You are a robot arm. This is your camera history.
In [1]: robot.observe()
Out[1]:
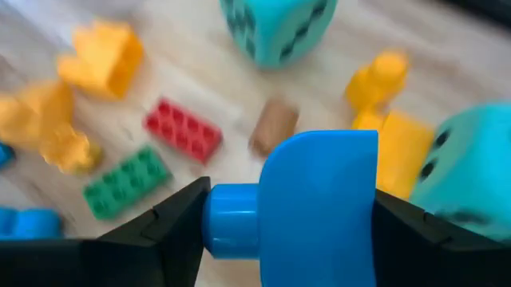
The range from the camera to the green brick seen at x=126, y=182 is 21.2cm.
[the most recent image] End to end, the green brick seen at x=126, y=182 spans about 6.6cm.
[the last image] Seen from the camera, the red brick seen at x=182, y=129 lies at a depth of 22.4cm.
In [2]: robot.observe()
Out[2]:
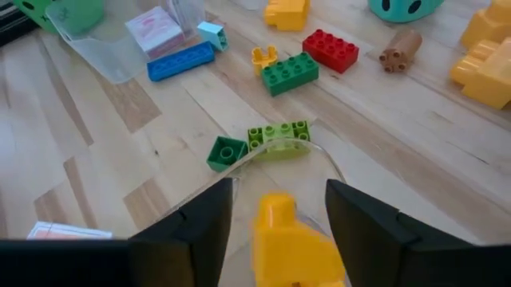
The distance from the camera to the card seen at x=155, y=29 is 40.1cm.
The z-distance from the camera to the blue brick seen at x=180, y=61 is 36.8cm.
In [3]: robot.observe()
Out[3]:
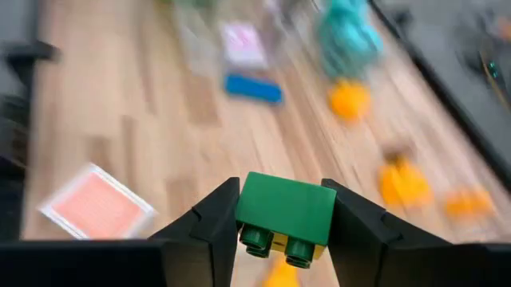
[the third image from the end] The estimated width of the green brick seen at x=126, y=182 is 3.3cm.
